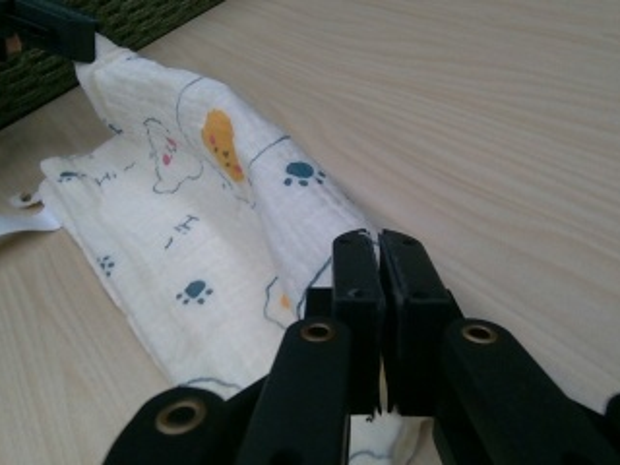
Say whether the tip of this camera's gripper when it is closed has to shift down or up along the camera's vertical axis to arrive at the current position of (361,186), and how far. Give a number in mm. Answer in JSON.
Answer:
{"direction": "up", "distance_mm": 32}

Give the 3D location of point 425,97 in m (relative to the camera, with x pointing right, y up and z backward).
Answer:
(0.074, 0.087, -0.267)

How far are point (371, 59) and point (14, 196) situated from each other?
11.04 inches

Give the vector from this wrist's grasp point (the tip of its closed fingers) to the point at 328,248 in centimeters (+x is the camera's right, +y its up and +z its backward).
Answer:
(-0.9, 0.1, -1.7)

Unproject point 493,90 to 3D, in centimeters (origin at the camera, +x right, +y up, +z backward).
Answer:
(11.4, 8.8, -25.4)

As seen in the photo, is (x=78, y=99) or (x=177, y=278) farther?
(x=78, y=99)

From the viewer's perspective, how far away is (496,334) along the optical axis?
0.067 metres

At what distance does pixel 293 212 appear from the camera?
0.150 m

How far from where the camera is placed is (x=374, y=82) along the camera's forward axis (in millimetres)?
291

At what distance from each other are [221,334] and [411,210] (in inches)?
4.35

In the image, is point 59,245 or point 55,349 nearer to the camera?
point 55,349

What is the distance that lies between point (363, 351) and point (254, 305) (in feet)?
0.421

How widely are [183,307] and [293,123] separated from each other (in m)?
0.143

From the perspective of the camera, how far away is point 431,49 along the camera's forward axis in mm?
299

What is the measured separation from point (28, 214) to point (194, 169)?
0.444ft

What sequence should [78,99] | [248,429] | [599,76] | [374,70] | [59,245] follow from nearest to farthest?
[248,429] → [599,76] → [59,245] → [374,70] → [78,99]

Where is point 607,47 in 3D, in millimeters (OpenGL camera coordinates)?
(186, 116, -252)

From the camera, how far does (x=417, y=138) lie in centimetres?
24.5

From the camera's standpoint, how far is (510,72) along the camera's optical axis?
260 mm

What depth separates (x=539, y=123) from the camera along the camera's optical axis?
0.228 meters

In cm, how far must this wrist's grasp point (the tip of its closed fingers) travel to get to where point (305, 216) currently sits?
3.9

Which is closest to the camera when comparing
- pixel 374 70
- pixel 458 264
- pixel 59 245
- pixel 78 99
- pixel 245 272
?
pixel 458 264

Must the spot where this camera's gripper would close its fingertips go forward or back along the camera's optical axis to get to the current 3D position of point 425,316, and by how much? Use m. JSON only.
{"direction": "back", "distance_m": 0.039}

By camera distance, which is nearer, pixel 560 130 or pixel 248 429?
pixel 248 429

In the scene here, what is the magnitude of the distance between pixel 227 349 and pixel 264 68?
239 millimetres

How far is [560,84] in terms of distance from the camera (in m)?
0.243

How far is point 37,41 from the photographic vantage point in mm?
254
